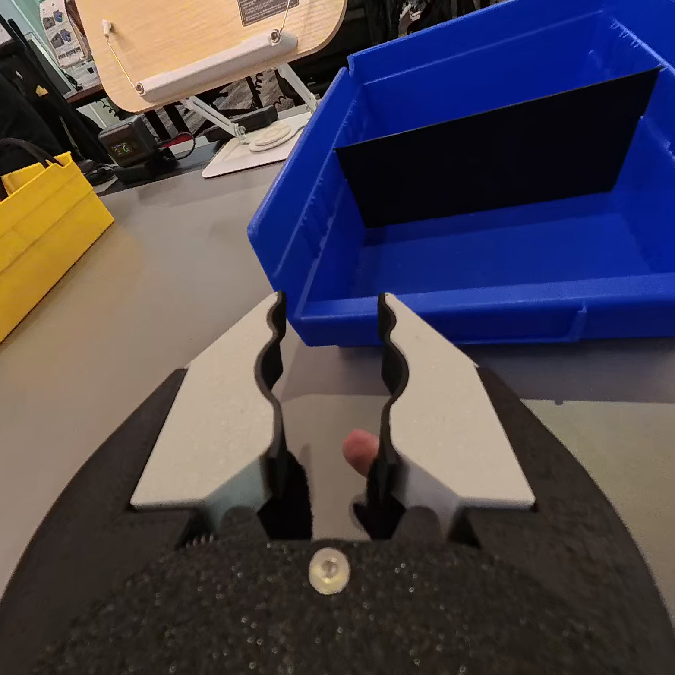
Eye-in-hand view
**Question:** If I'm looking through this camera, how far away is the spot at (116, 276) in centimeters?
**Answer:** 41.9cm.

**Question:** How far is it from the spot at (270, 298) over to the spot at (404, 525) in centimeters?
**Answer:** 8.7cm.

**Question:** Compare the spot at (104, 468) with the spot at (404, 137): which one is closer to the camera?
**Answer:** The spot at (104, 468).

